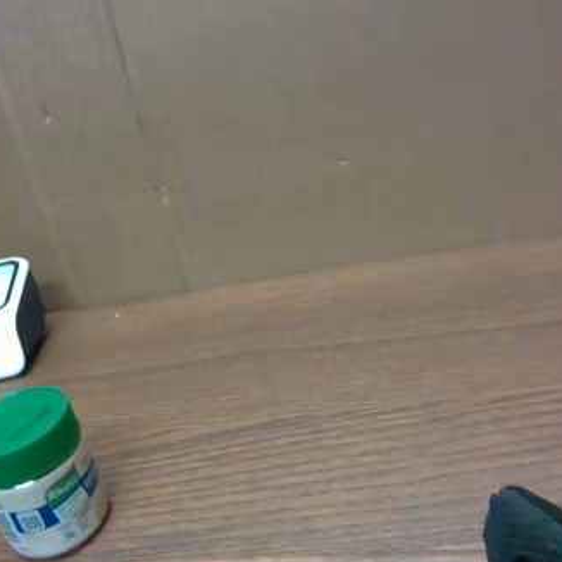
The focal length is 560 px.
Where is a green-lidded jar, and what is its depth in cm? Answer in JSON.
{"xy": [21, 442], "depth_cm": 30.5}
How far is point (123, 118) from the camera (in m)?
0.579
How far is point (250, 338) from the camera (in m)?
0.523
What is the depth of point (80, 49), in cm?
55.2
